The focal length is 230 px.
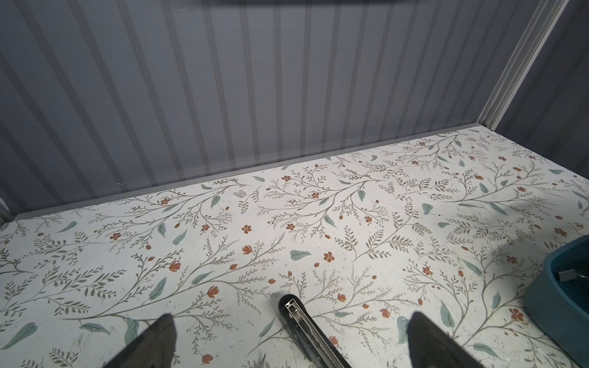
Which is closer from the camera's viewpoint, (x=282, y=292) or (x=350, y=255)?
(x=282, y=292)

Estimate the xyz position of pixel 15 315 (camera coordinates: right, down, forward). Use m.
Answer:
(-0.352, 0.156, 0.285)

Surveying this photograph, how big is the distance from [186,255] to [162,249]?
0.136 feet

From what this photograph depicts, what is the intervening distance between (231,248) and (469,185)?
1.587 ft

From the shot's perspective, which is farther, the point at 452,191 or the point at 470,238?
the point at 452,191

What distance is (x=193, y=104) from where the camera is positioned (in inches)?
17.37

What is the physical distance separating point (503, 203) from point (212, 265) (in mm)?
535

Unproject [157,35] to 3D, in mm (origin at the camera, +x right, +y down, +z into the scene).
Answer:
(-212, -214, 367)

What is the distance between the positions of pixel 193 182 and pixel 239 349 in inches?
12.71

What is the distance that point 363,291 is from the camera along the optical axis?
0.318m

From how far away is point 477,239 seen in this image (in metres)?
0.387

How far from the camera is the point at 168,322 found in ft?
0.287

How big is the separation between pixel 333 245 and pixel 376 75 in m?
0.375

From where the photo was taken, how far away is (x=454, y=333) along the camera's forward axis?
0.281m

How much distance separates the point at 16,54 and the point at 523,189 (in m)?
0.883

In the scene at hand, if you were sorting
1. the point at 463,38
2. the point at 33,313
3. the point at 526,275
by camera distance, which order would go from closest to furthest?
the point at 33,313 < the point at 526,275 < the point at 463,38

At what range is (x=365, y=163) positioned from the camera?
1.770 ft

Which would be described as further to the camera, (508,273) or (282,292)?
(508,273)

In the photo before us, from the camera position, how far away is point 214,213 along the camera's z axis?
0.420 metres

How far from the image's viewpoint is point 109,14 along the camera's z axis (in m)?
0.336

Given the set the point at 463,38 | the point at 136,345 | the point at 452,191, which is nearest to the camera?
the point at 136,345

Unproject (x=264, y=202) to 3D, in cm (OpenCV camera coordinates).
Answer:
(-5.8, 3.4, 44.2)

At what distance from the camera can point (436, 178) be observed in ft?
1.656
